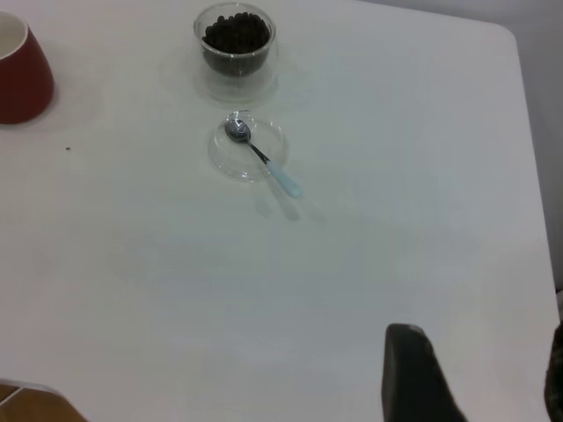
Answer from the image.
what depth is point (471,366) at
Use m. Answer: Point (471,366) has a depth from the camera of 0.47 m.
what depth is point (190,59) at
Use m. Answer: Point (190,59) has a depth from the camera of 0.64 m.
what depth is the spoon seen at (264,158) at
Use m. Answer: The spoon seen at (264,158) has a depth from the camera of 0.57 m.
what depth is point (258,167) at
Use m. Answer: Point (258,167) has a depth from the camera of 0.57 m.
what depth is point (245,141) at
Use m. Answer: Point (245,141) has a depth from the camera of 0.58 m.
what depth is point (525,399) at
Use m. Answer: Point (525,399) has a depth from the camera of 0.46 m.
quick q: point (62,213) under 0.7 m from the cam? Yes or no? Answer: yes
